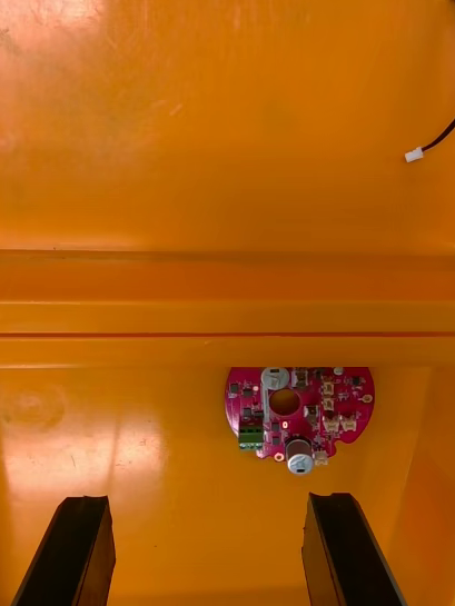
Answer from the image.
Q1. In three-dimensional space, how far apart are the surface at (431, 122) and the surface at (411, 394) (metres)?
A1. 0.165

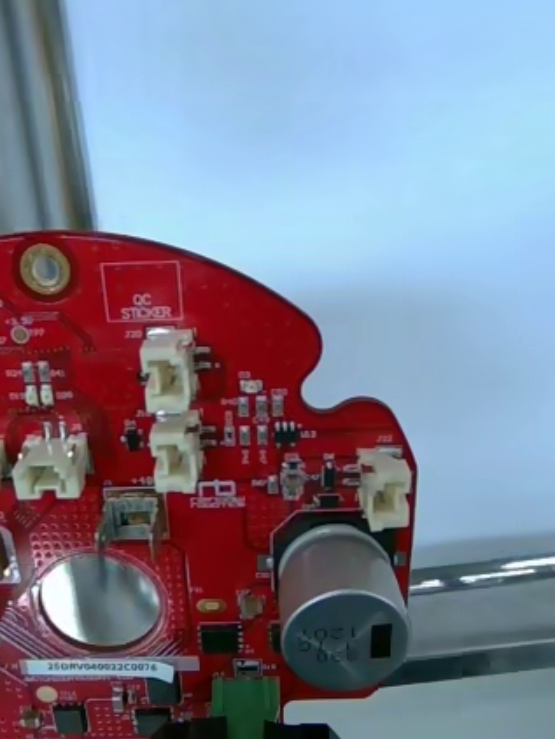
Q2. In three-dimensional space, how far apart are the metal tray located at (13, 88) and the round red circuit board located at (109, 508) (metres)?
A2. 0.120

